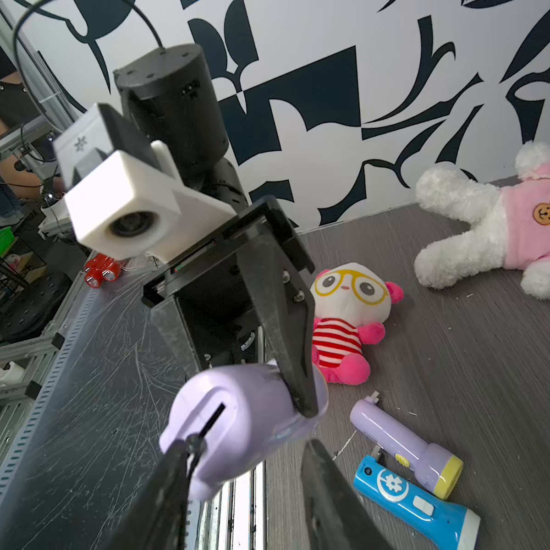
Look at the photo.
how far to the pink toy at <355, 299> from the fingertips
(Unit: millimetres) Digits only.
393

